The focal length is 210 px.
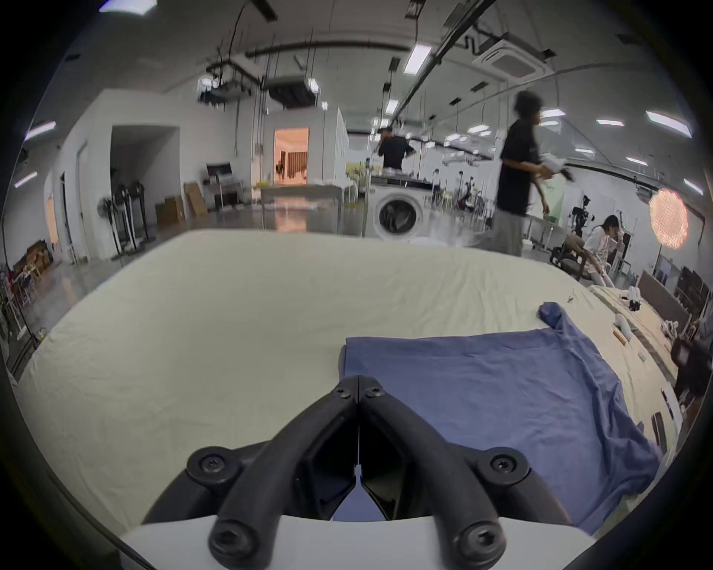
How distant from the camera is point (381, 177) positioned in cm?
166.2

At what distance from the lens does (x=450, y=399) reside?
21.4 cm

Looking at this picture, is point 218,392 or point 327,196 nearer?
point 218,392

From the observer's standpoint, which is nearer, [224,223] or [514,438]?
[514,438]

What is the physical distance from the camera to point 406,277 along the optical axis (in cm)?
51.1

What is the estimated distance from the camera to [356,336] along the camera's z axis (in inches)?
12.54

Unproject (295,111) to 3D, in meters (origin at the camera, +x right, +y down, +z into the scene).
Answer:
(-1.858, -5.310, 4.775)

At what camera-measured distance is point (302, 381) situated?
23.8 centimetres

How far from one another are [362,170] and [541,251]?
5.923m

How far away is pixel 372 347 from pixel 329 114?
707.8 centimetres

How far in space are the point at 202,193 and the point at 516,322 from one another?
619.3 centimetres

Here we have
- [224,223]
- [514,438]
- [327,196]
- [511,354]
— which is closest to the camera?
[514,438]

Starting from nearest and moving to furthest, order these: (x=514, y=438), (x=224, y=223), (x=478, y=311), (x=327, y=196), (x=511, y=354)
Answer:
(x=514, y=438) → (x=511, y=354) → (x=478, y=311) → (x=327, y=196) → (x=224, y=223)

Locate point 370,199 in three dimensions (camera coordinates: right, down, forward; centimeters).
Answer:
(12.2, -75.7, 175.5)

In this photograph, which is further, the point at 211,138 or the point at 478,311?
the point at 211,138

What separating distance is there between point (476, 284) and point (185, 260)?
33.74 inches

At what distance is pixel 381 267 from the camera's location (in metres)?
0.557

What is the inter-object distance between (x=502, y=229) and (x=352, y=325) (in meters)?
1.400

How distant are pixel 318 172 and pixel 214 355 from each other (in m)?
6.697

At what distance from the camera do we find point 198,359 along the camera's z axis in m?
0.236

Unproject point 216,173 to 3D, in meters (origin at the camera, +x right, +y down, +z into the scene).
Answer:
(-3.532, -2.830, 4.044)

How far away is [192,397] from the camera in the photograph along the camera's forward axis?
0.184 metres

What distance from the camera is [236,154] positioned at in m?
4.688
